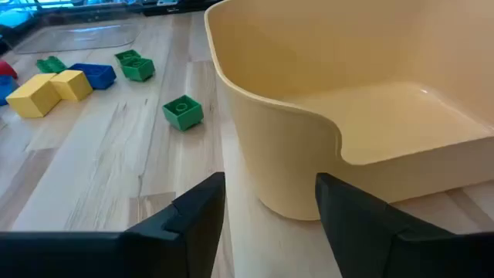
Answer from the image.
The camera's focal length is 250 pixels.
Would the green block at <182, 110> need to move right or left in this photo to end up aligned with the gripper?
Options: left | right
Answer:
right
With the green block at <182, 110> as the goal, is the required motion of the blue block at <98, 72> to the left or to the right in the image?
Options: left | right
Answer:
right
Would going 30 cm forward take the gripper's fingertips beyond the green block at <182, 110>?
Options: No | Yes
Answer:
Yes
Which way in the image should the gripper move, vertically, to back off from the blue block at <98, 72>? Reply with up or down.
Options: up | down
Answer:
down
